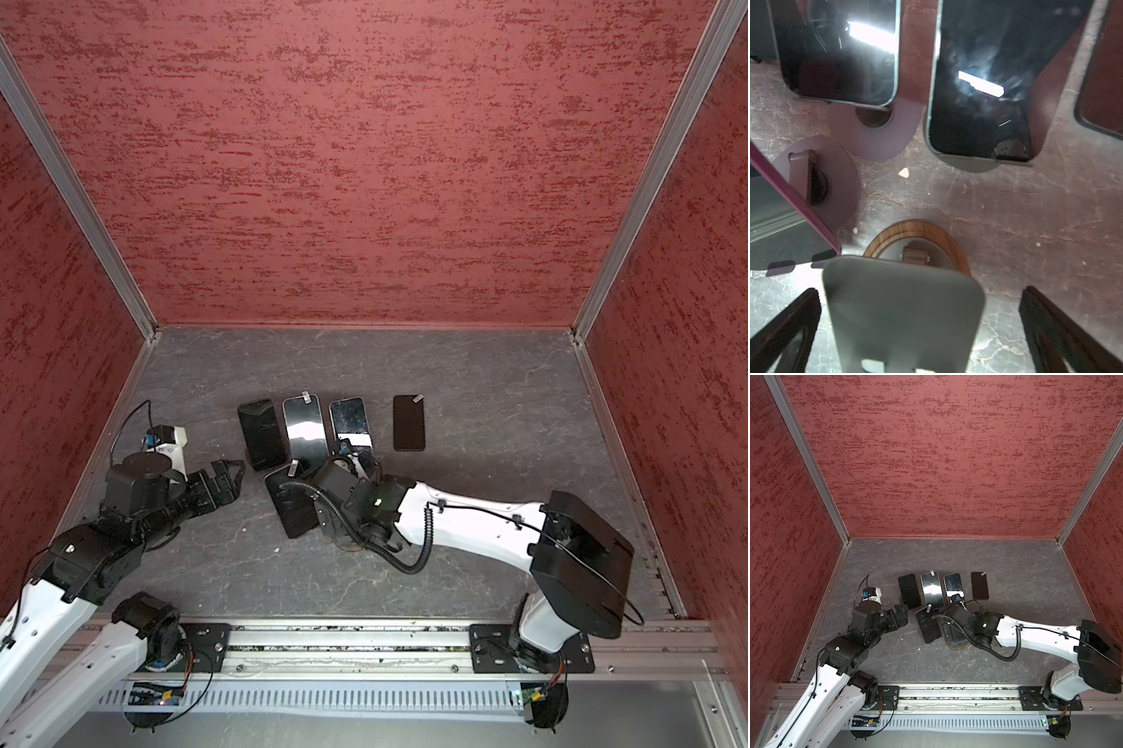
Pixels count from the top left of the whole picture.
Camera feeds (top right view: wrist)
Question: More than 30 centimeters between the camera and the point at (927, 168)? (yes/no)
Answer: no

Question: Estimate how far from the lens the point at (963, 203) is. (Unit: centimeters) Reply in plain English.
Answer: In this image, the depth of the point at (963, 203) is roughly 18 centimeters.

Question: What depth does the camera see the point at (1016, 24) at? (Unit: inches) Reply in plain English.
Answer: The point at (1016, 24) has a depth from the camera of 4 inches.

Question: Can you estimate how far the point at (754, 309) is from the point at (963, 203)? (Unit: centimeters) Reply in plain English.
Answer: The point at (754, 309) lies at a distance from the point at (963, 203) of about 20 centimeters.

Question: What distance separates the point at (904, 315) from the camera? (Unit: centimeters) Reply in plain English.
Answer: From the viewpoint of this photo, the point at (904, 315) is 9 centimeters away.

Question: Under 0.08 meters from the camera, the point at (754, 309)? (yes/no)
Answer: no

